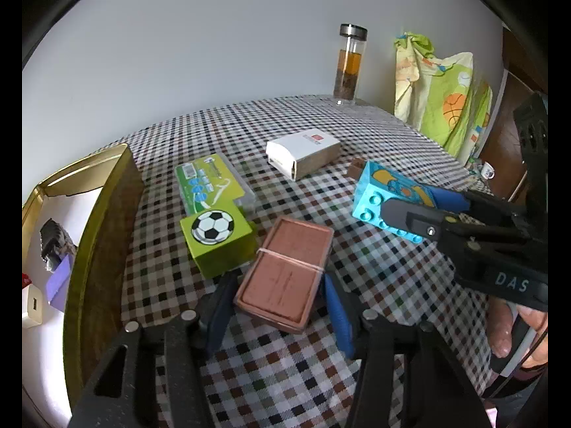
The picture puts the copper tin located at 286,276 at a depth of 110 millimeters.
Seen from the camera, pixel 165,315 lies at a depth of 104 millimeters.
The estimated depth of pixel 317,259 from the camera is 117 millimeters.
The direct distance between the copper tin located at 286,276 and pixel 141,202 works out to 160 millimeters.
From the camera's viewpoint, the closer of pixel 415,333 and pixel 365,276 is pixel 415,333.
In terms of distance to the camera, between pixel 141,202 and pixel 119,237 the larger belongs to pixel 141,202.
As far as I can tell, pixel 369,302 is 118 millimeters from the camera.
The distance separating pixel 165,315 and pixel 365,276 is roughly 137 millimeters.
